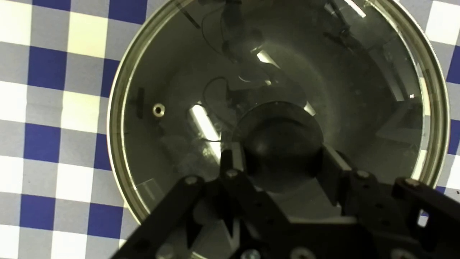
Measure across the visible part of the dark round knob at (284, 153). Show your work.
Real size ≈ 5.5 cm
Edges: (266, 103), (297, 187)
Size in the image = √((297 - 266)² + (187 - 103)²) = 90 px
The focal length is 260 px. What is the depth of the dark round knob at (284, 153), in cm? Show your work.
Depth = focal length × real size / size in the image = 260 × 5.5 / 90 = 15.9 cm
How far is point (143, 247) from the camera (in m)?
0.082
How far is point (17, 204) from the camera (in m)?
0.321
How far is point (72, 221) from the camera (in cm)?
32.7
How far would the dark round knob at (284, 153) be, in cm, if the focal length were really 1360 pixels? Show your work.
Depth = focal length × real size / size in the image = 1360 × 5.5 / 90 = 83.1 cm
